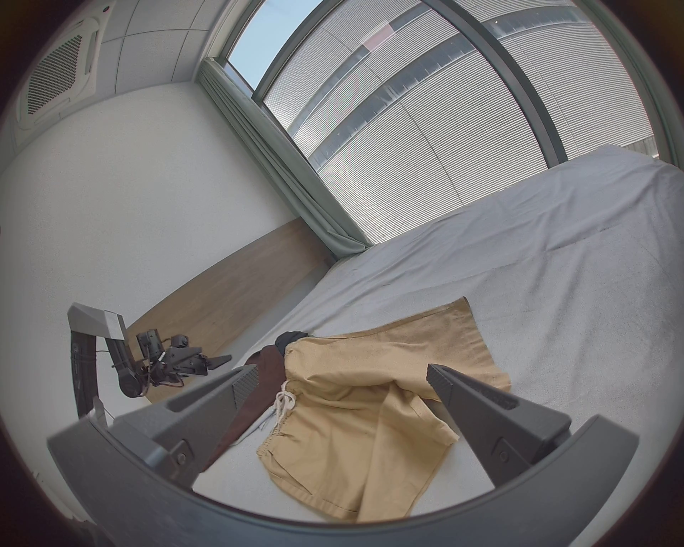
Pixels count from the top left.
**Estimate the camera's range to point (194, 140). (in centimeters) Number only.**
96.4

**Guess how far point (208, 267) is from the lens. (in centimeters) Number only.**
90.0

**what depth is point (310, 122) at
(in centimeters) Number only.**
111.6

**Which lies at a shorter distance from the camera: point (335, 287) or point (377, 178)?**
point (335, 287)

